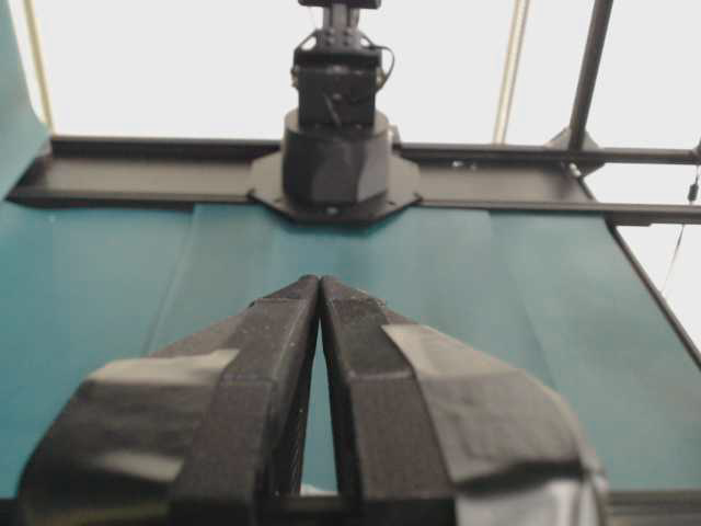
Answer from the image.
Which sits in front relative to the camera, point <302, 228> or point <477, 30>? Tell me briefly. -> In the depth comparison of point <302, 228> and point <477, 30>, the closer one is point <302, 228>.
Point <184, 86> or point <697, 346>: which one is farther away from the camera? Tell me briefly. -> Comparing how far point <184, 86> and point <697, 346> are from the camera, the farther is point <184, 86>.
How far do you reckon point <108, 103> is from point <656, 90> in meters? Tell me briefly. -> Point <656, 90> lies at a distance from point <108, 103> of about 0.887 m.
